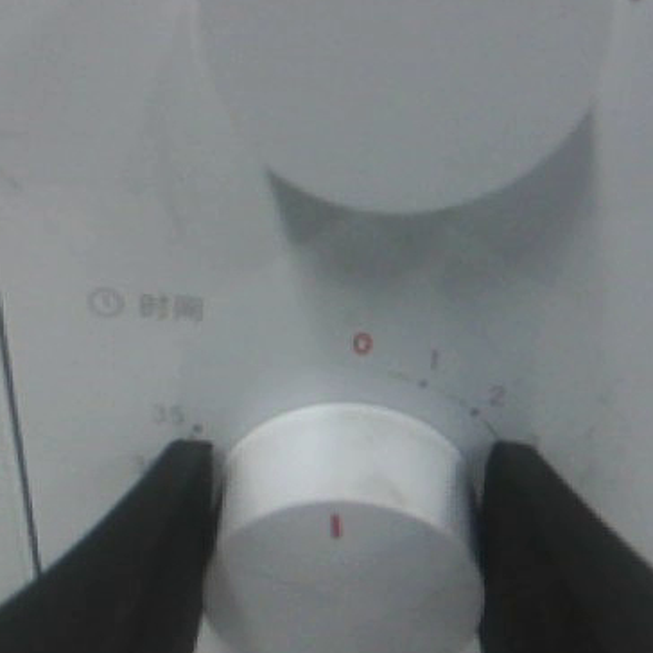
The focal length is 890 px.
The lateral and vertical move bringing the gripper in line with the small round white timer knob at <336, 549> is 0.6 cm left and 0.8 cm up.
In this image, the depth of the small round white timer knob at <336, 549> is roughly 10.8 cm.
